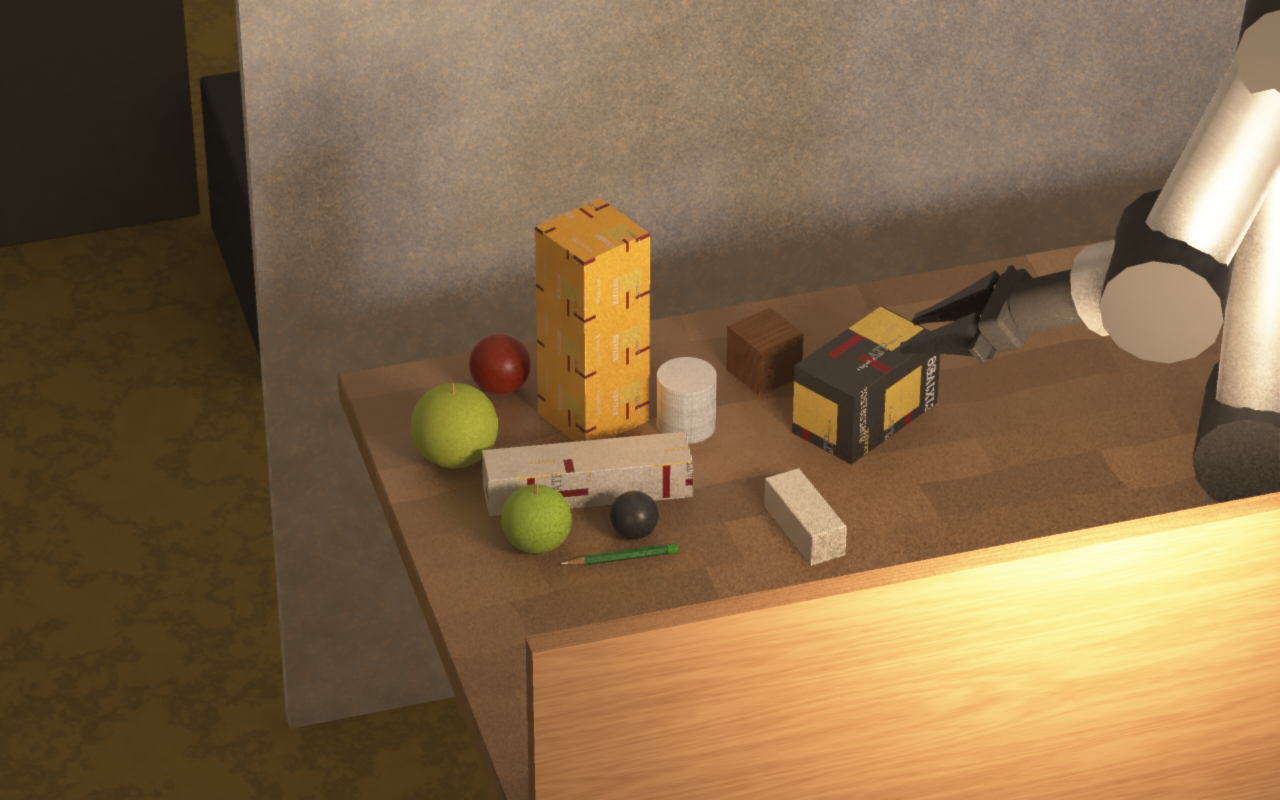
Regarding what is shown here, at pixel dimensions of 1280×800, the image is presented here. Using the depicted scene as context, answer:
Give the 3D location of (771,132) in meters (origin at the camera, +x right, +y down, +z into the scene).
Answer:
(0.136, -0.276, 3.992)

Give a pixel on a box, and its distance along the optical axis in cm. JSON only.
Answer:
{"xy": [593, 322], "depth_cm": 341.5}

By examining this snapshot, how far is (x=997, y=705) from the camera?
9.951ft

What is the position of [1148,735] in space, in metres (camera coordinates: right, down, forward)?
(0.408, 0.269, 3.104)

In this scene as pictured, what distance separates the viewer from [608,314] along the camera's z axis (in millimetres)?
3422

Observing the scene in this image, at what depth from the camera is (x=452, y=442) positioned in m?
3.430

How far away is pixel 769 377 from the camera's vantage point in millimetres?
3557

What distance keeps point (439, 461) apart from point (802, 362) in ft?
1.106

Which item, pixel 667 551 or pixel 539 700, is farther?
pixel 667 551

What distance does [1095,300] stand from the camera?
3.067m

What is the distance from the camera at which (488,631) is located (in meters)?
3.297

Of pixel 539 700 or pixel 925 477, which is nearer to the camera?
pixel 539 700

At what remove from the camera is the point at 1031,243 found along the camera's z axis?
4.181 meters

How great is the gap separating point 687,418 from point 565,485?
14.4cm

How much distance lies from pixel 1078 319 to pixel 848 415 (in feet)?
1.263

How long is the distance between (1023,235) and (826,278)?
22.4 centimetres

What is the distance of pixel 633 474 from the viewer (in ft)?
11.207
